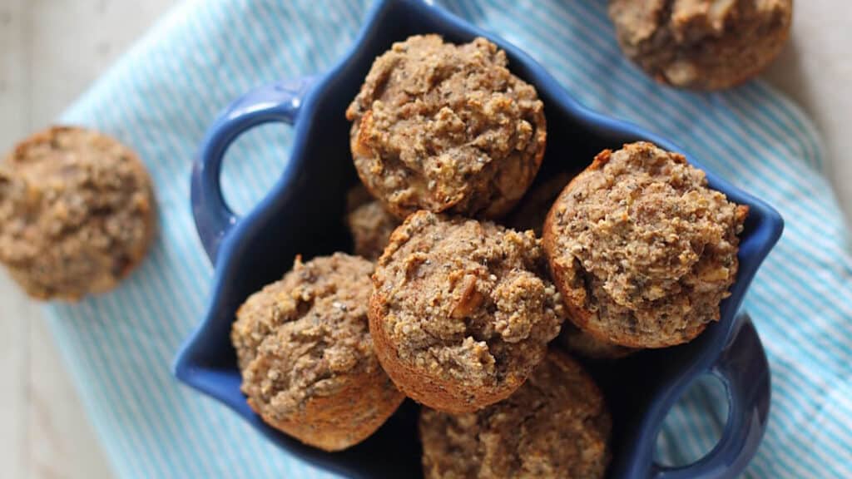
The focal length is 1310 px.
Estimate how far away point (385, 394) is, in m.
0.43
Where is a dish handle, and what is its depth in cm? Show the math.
Position in the image: (220, 141)
Edge pixels: (196, 229), (276, 81)
Size in the image = √((276 − 196)² + (229 − 81)²) = 168 px
Actual size ≈ 6.0 cm
Distance from the camera = focal length × actual size / size in the image = 1310 × 6.0 / 168 = 46.8 cm
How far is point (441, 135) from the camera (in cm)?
41.1
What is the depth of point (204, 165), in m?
0.47
